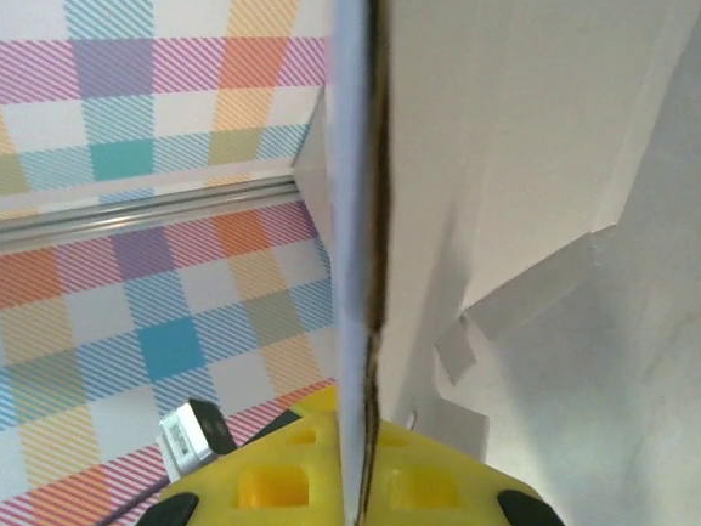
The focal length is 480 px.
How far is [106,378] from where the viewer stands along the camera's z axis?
696mm

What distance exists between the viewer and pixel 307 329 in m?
0.84

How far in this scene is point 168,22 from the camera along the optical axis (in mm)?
541

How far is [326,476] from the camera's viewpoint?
68 mm

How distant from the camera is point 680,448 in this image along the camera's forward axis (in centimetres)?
38.7

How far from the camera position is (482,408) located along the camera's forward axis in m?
0.58

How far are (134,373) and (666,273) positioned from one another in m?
0.68

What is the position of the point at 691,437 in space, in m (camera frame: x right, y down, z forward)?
(0.267, 0.137, 0.377)

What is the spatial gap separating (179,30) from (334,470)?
1.996 ft

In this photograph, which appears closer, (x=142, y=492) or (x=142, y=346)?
(x=142, y=492)

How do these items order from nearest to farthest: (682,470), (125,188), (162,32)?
(682,470) < (162,32) < (125,188)

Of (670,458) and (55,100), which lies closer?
(670,458)

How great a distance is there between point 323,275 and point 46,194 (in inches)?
18.54

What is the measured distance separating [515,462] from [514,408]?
71mm

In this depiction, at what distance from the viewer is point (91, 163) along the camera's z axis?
0.69m

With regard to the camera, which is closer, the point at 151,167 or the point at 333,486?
the point at 333,486

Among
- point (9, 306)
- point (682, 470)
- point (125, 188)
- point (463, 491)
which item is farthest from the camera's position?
point (125, 188)

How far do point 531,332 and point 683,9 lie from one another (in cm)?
29.8

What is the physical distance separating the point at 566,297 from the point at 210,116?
54.5cm

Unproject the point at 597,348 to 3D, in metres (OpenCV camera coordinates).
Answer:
(0.221, 0.076, 0.431)

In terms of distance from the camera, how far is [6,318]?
2.245ft

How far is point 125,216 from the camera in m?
0.80

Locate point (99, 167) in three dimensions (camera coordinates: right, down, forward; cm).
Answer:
(-37.6, -14.3, 70.0)
